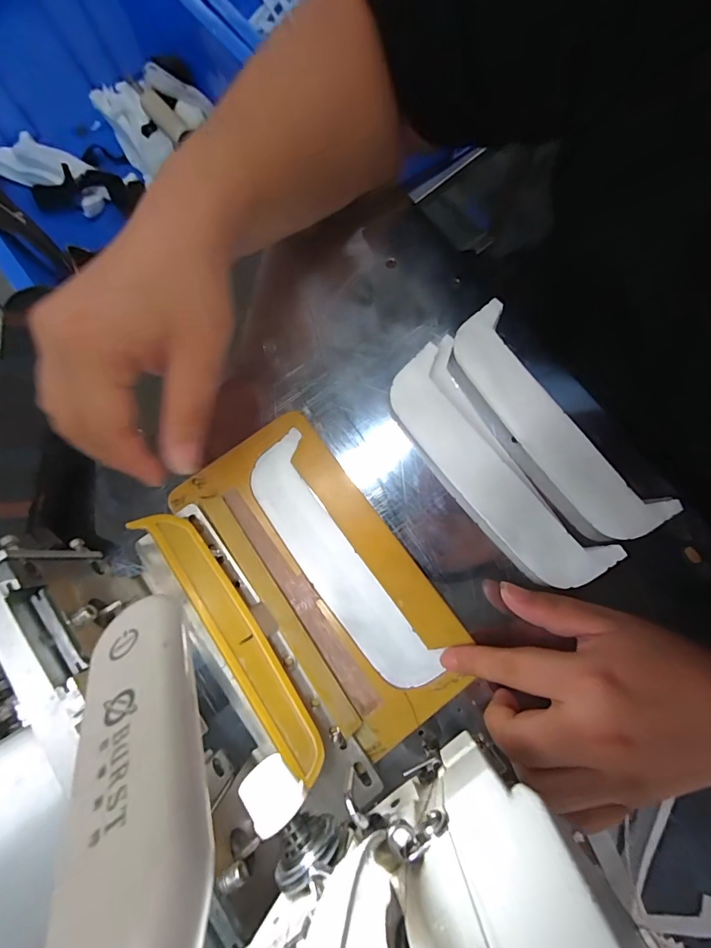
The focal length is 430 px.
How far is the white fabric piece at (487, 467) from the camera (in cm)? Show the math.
Edge pixels: (398, 372), (590, 581)
Real size ≈ 19.9 cm
Size in pixels = √((590 − 398)² + (581 − 372)²) = 284 px
Distance = focal length × real size ÷ size in pixels = 430 × 19.9 ÷ 284 = 30.1 cm
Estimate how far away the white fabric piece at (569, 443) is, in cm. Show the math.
Edge pixels: (460, 327), (647, 535)
Real size ≈ 19.9 cm
Size in pixels = √((647 − 460)² + (535 − 327)²) = 280 px
Distance = focal length × real size ÷ size in pixels = 430 × 19.9 ÷ 280 = 30.6 cm
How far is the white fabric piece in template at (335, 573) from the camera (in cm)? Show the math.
Edge pixels: (267, 449), (419, 687)
Real size ≈ 19.7 cm
Size in pixels = √((419 − 267)² + (687 − 449)²) = 282 px
Distance = focal length × real size ÷ size in pixels = 430 × 19.7 ÷ 282 = 30.0 cm
